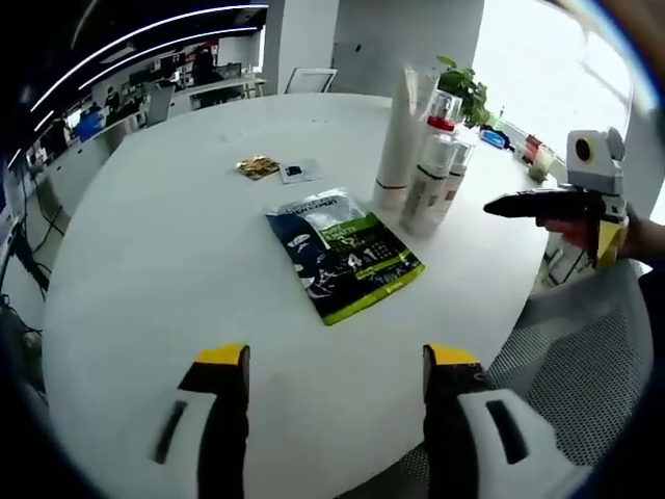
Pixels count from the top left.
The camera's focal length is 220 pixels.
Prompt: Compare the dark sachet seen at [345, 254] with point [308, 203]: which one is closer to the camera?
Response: the dark sachet seen at [345, 254]

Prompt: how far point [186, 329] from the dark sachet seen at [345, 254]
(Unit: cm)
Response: 16.8 centimeters

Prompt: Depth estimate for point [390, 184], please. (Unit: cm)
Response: 25.8 centimeters

